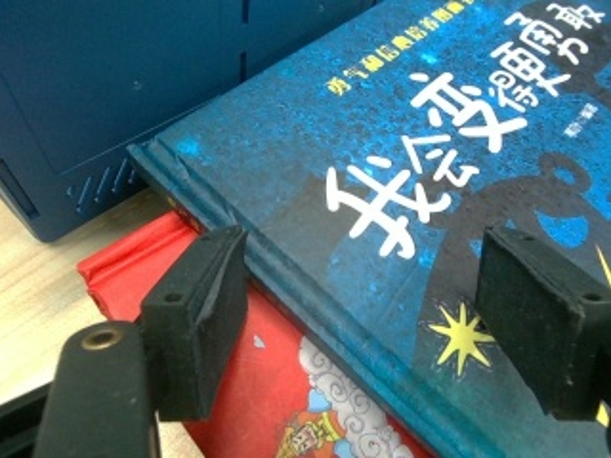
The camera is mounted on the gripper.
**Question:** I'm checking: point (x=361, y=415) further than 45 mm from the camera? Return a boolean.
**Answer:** True

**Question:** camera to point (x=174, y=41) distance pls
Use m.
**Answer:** Approximately 0.125 m

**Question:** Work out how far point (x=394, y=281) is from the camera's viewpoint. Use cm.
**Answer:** Approximately 9.3 cm

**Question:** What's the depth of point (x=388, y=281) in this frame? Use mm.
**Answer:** Approximately 93 mm

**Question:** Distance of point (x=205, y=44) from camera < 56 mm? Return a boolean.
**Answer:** False

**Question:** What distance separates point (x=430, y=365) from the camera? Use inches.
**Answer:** Approximately 3.3 in

